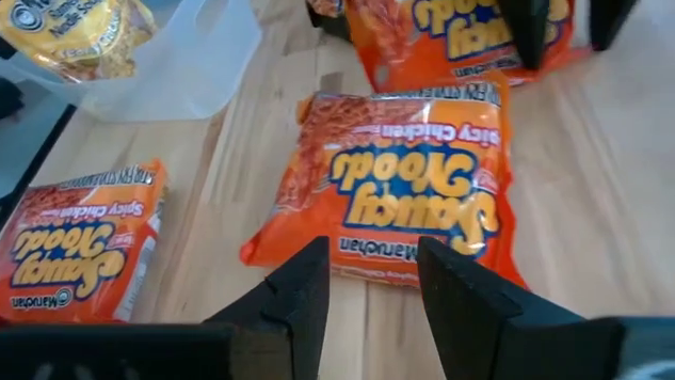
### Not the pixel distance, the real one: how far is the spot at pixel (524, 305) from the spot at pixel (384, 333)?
I'd say 5 inches.

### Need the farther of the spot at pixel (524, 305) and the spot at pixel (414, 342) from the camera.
The spot at pixel (414, 342) is deeper.

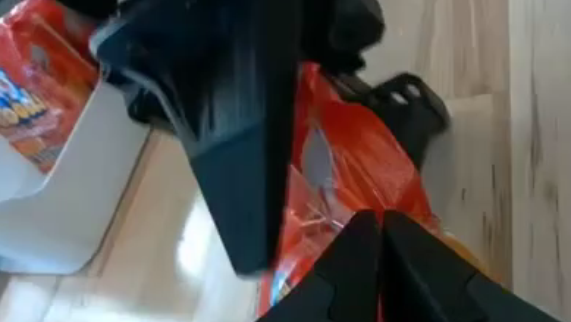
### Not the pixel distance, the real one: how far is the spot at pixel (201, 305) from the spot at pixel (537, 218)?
I'd say 7 inches.

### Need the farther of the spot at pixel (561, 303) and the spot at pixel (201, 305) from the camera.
The spot at pixel (201, 305) is deeper.

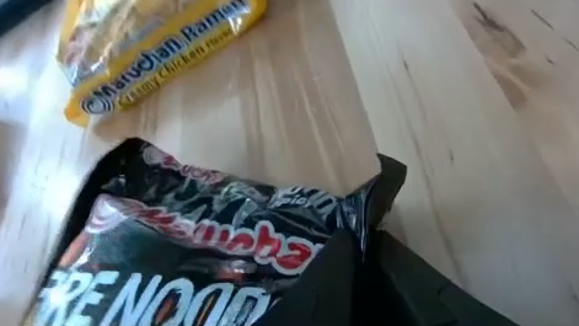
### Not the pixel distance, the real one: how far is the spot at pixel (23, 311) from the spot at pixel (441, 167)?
I'd say 8 inches.

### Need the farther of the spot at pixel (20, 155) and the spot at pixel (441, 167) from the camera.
The spot at pixel (20, 155) is deeper.

